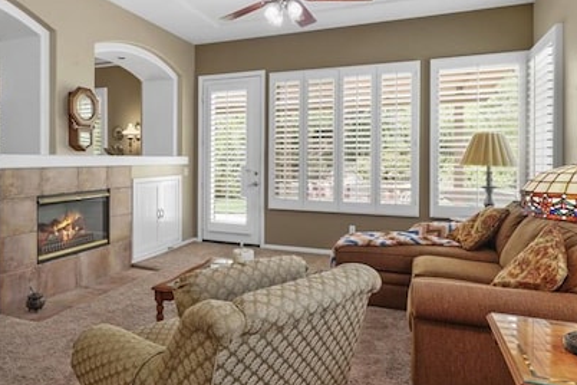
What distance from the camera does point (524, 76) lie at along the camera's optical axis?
16.1ft

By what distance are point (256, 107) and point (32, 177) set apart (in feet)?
10.3

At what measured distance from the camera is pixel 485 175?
5015 mm

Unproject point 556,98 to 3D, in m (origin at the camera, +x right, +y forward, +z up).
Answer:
(2.29, 4.08, 0.84)

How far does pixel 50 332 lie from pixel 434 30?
16.3ft

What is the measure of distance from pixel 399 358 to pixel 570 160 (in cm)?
233

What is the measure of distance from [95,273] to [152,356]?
3.28m

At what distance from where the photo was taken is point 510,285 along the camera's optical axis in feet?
8.00

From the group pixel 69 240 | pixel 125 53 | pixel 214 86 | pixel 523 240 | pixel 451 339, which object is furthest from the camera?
pixel 214 86

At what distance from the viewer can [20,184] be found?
331 cm

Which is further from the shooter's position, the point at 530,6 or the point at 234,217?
the point at 234,217

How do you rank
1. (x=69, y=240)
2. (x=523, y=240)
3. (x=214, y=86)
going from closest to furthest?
(x=523, y=240), (x=69, y=240), (x=214, y=86)

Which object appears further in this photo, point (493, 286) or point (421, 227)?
point (421, 227)

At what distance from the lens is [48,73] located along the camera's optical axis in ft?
11.8

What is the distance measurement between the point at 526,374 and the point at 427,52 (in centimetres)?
434

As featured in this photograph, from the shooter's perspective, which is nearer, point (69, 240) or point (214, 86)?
point (69, 240)

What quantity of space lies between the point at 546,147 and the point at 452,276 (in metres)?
1.97

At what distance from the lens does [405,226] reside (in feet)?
17.7

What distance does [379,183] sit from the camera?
5.39 meters

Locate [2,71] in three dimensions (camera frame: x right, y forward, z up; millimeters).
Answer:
(-2686, 3613, 1134)

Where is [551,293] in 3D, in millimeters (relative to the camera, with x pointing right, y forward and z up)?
(1224, 2301, -465)

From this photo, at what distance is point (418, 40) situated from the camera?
17.1 ft

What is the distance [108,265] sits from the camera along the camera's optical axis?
442 centimetres
